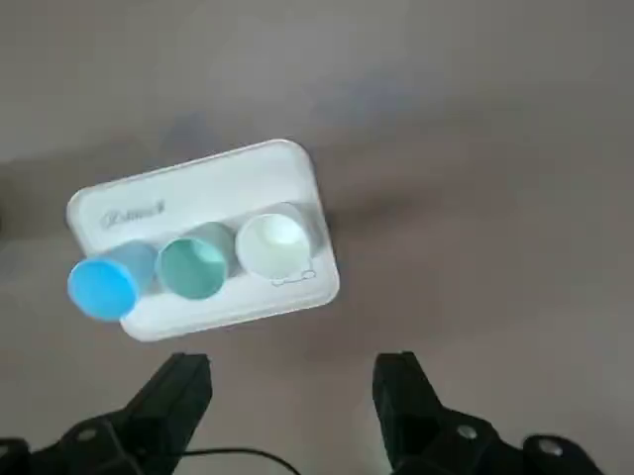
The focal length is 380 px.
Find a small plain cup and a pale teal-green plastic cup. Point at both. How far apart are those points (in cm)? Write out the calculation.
Small plain cup: pixel (273, 246), depth ≈ 49.1 cm
Pale teal-green plastic cup: pixel (194, 264), depth ≈ 47.5 cm
Gap across the image ≈ 9.9 cm
Depth gap = 49.1 − 47.5 = 1.6 cm
Total distance = √(gap across the image² + depth gap²) = √(9.9² + 1.6²) = 10.0 cm
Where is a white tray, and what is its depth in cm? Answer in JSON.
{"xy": [151, 207], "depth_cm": 47.6}
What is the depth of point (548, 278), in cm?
50.0
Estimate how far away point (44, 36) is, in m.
0.412
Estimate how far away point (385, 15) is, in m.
0.398
